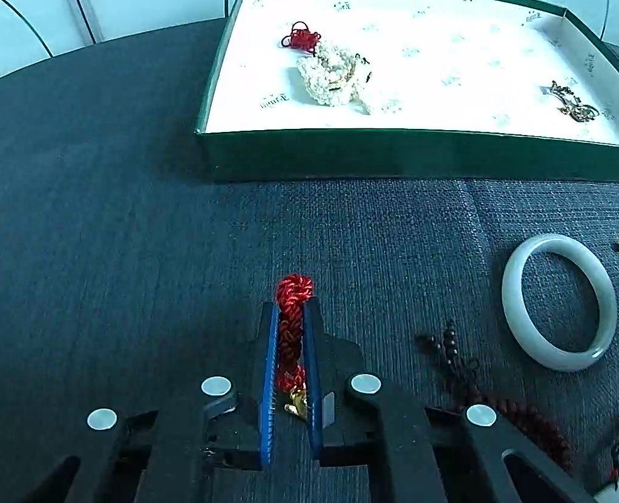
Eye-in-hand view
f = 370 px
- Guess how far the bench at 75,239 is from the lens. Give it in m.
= 0.174
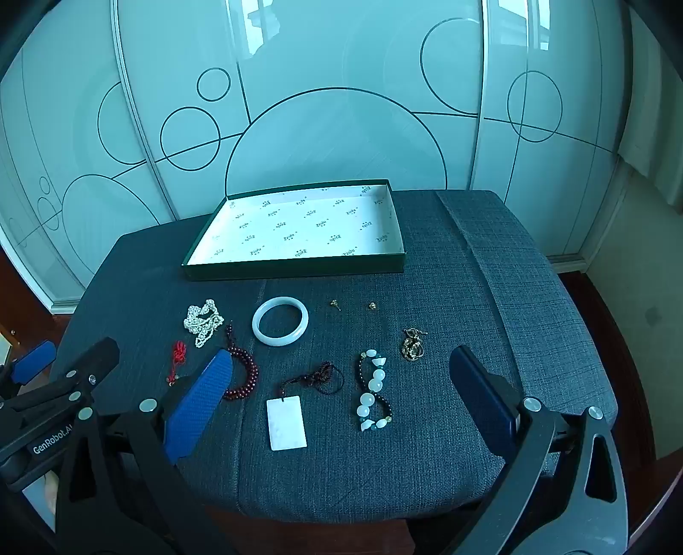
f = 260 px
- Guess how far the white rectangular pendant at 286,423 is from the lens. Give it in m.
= 0.223
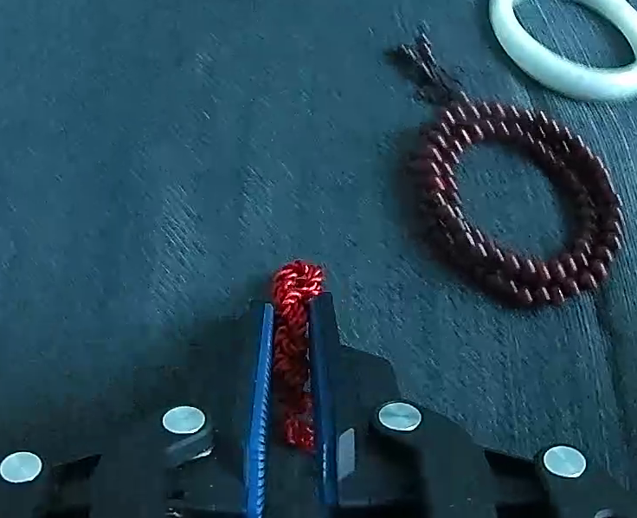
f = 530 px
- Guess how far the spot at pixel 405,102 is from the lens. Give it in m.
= 0.167
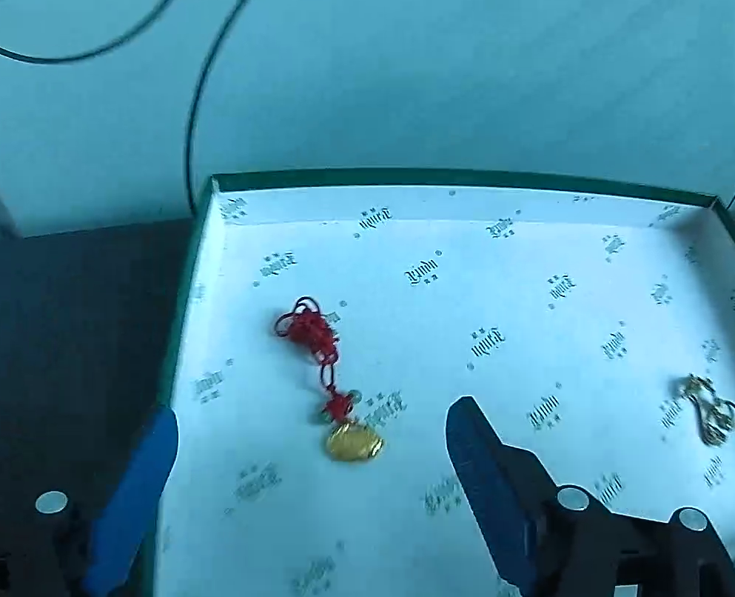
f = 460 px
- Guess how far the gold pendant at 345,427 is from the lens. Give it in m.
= 0.177
